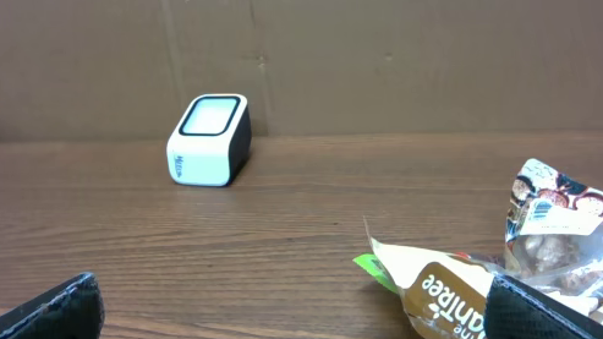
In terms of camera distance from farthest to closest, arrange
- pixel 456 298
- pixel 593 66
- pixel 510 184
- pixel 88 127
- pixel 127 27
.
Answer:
pixel 88 127
pixel 127 27
pixel 593 66
pixel 510 184
pixel 456 298

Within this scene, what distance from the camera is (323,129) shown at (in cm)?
64.3

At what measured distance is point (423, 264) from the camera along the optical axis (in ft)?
0.841

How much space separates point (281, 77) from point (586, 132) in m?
0.449

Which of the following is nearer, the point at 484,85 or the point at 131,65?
the point at 484,85

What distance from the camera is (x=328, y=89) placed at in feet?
2.004

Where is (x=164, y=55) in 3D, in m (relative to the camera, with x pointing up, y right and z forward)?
(0.185, -0.222, 0.628)

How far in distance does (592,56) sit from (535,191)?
367mm

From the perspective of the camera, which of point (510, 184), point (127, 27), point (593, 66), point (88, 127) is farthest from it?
point (88, 127)

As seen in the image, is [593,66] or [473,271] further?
[593,66]

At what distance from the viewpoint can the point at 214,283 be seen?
36.9 centimetres

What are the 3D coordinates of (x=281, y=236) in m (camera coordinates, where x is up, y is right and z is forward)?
(-0.070, -0.021, 0.422)

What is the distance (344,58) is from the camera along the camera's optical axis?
0.585 metres

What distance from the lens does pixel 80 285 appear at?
0.285 ft

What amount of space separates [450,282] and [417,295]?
0.021m

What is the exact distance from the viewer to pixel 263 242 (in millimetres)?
414

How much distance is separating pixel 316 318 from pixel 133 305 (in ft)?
0.534

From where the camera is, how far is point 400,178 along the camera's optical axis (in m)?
0.506

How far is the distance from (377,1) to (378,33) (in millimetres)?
43

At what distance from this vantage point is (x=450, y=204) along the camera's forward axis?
1.461 feet

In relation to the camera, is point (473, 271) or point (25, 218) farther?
point (25, 218)

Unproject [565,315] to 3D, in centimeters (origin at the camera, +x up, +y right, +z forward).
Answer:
(-2.6, 4.8, 7.3)

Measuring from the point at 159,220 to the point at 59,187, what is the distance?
0.684 feet
